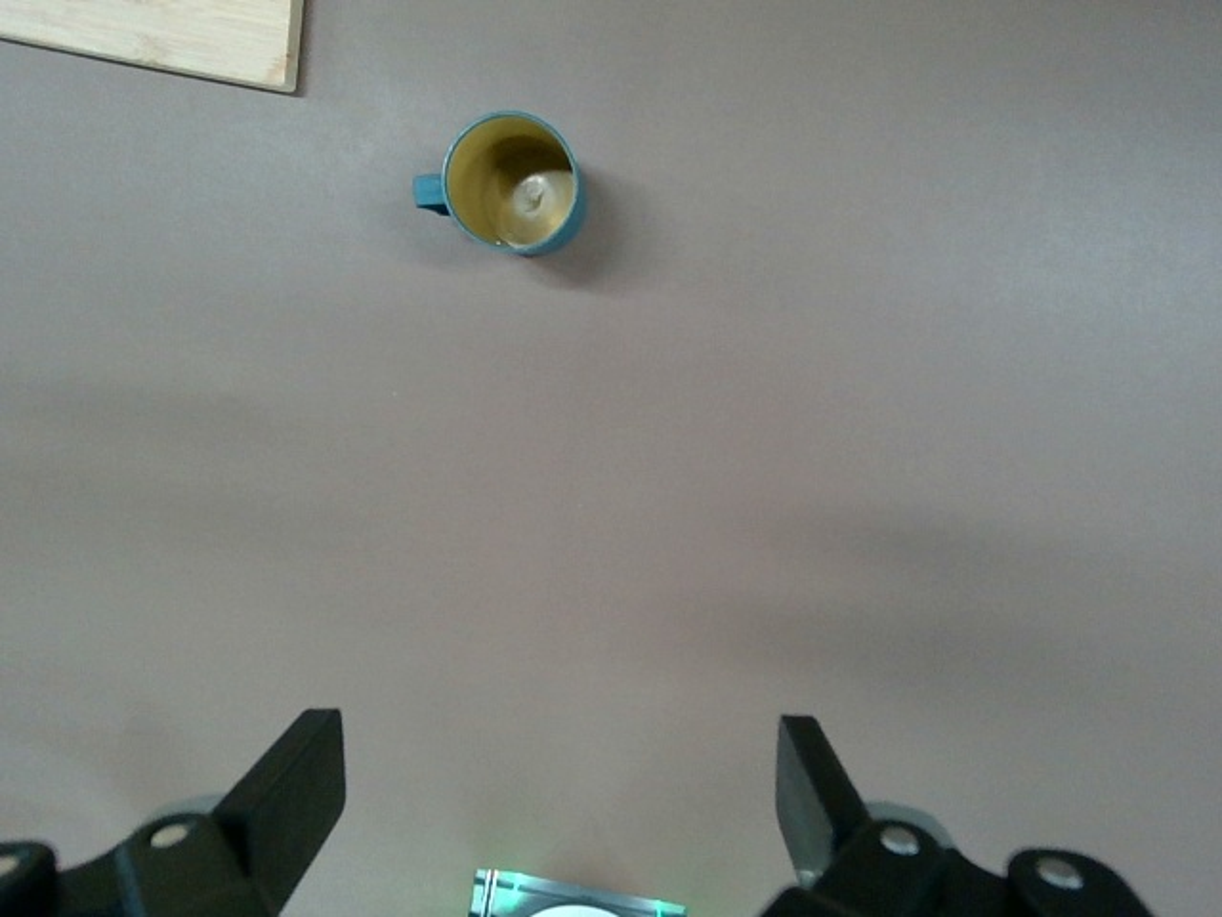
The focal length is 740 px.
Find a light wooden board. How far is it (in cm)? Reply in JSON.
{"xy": [243, 42], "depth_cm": 52.0}
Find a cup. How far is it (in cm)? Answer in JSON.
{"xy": [510, 186], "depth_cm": 53.3}
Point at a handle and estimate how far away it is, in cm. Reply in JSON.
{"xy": [426, 186], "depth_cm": 46.5}
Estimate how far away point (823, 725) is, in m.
0.609
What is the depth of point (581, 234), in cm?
53.9
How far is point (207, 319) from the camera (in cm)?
57.0
